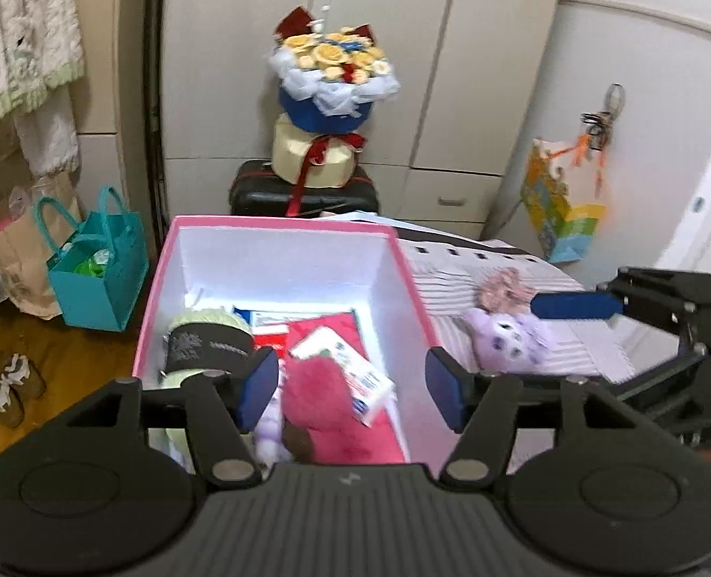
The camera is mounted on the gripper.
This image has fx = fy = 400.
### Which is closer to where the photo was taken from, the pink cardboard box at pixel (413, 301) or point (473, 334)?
the pink cardboard box at pixel (413, 301)

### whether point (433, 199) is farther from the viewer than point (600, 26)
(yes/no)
yes

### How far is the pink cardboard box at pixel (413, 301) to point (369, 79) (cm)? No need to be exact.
about 55 centimetres

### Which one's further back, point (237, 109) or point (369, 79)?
point (237, 109)

